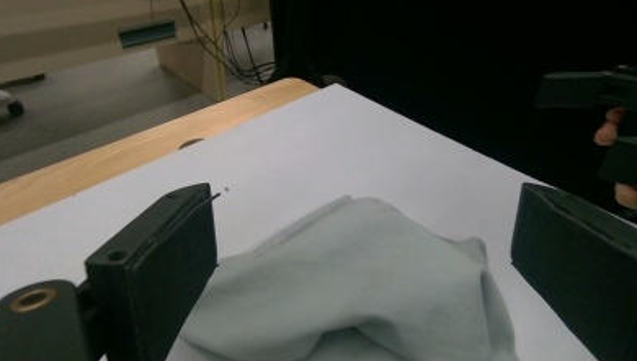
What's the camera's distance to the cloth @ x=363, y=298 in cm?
18.2
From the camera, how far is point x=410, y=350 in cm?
17.9
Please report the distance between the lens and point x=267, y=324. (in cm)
18.8
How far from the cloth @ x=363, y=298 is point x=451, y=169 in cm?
29.0
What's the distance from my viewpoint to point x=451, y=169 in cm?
42.6
